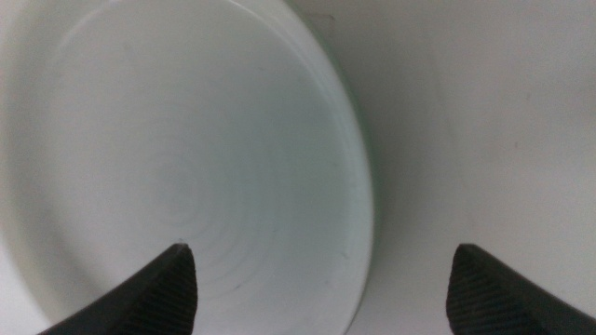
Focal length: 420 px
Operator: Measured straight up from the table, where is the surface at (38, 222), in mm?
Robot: 16
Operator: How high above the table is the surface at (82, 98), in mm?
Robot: 15
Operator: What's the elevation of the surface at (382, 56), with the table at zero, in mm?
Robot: 0
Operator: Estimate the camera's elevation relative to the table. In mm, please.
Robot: 172
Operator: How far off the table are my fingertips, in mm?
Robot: 64
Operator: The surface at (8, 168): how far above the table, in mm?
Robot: 19
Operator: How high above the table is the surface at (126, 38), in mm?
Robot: 16
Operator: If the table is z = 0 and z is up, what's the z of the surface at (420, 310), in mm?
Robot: 0
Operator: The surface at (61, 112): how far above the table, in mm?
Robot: 15
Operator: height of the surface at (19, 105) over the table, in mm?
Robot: 16
